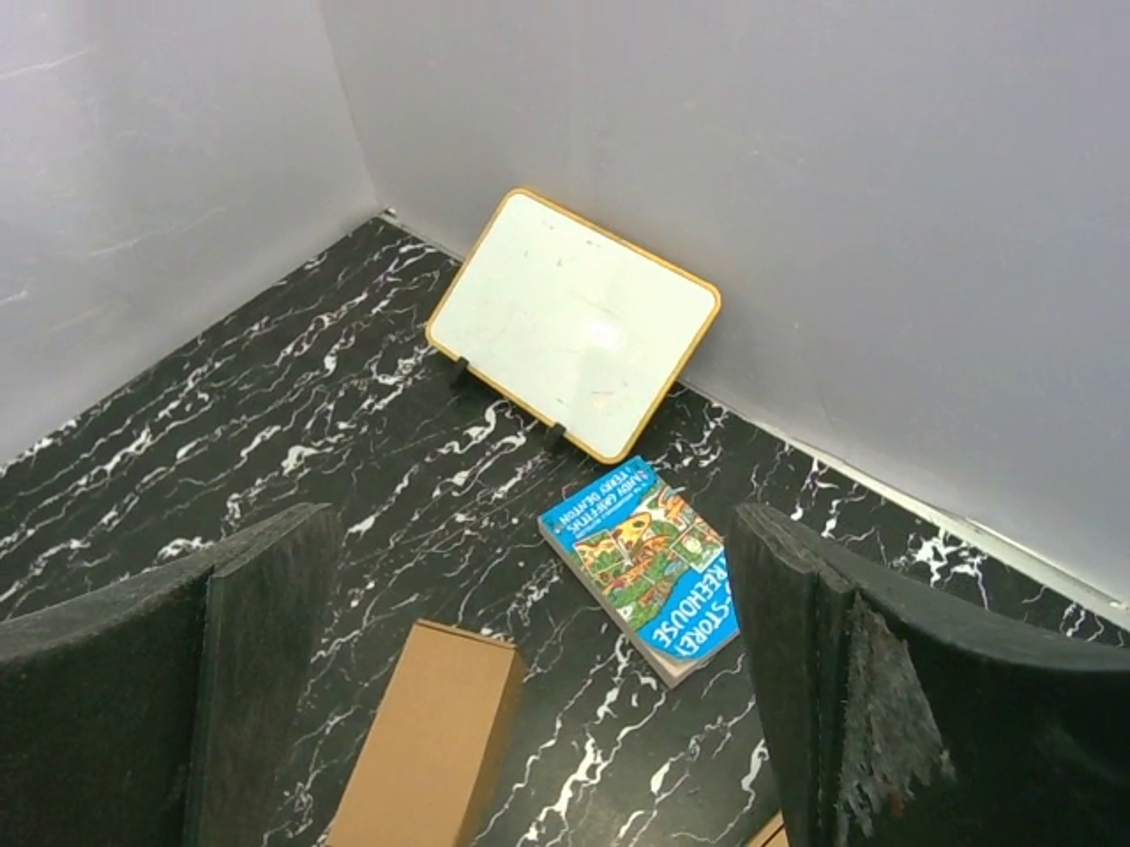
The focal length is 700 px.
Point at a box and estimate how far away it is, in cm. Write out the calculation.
Location: (421, 784)
Edges: (371, 729), (497, 771)
Size in pixels = √((497 − 371)² + (771 − 729)²) = 133 px
Physical size ≈ 10.5 cm
Depth = focal length × physical size / size in pixels = 700 × 10.5 / 133 = 55.3 cm
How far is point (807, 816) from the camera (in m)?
0.100
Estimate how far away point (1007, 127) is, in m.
0.463
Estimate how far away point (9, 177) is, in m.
0.675
